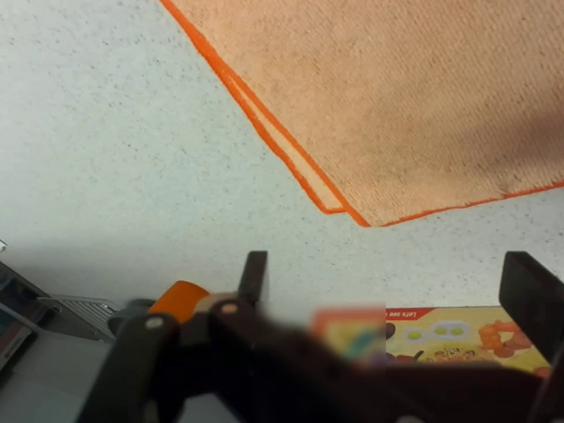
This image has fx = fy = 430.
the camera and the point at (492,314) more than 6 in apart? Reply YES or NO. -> YES
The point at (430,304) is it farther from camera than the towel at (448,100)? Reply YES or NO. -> YES
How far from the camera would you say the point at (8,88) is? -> 0.329 m
